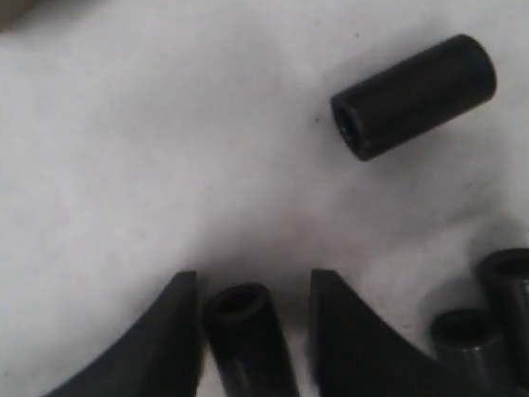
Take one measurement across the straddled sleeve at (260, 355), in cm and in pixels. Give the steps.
Actual size: about 1.7 cm
Opposite edges: (218, 369), (287, 347)
Size in the image = sqrt((287 - 218)^2 + (369 - 347)^2) = 72 px
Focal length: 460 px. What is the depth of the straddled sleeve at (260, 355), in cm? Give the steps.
Depth = focal length * actual size / size in the image = 460 * 1.7 / 72 = 10.9 cm
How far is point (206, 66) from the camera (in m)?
0.111
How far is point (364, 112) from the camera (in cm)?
10.2
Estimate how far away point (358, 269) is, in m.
0.122
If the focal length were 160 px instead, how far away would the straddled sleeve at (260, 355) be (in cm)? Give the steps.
Depth = focal length * actual size / size in the image = 160 * 1.7 / 72 = 3.8 cm
